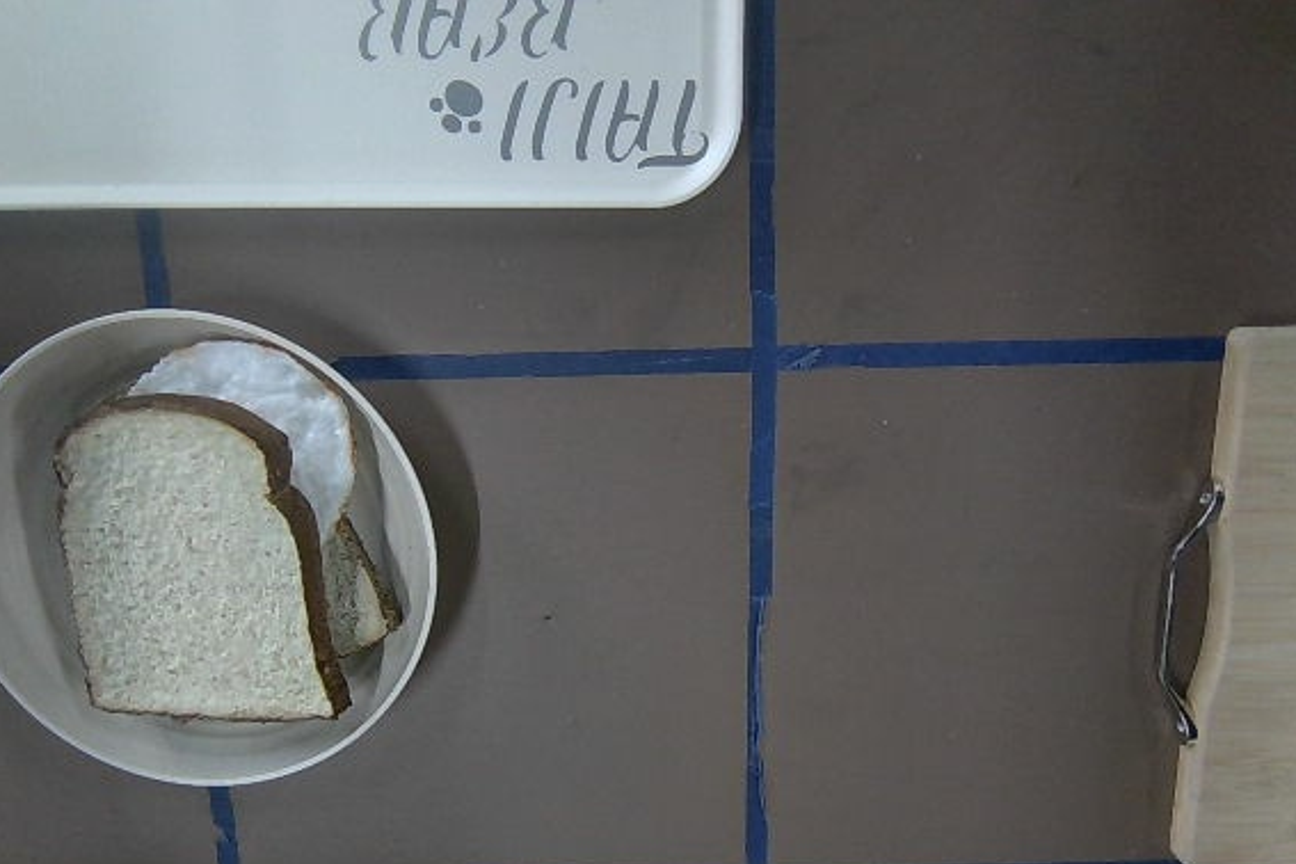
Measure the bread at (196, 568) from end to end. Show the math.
Real size: about 13.6 cm
Edge pixels: (167, 393), (222, 718)
Apparent size = sqrt((222 - 167)^2 + (718 - 393)^2) = 330 px
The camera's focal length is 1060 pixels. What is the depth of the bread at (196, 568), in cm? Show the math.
Distance = focal length * real size / apparent size = 1060 * 13.6 / 330 = 43.7 cm
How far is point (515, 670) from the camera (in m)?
0.470
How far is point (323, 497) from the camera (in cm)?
42.7
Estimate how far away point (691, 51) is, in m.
0.405
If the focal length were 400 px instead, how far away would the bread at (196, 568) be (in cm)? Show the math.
Distance = focal length * real size / apparent size = 400 * 13.6 / 330 = 16.5 cm
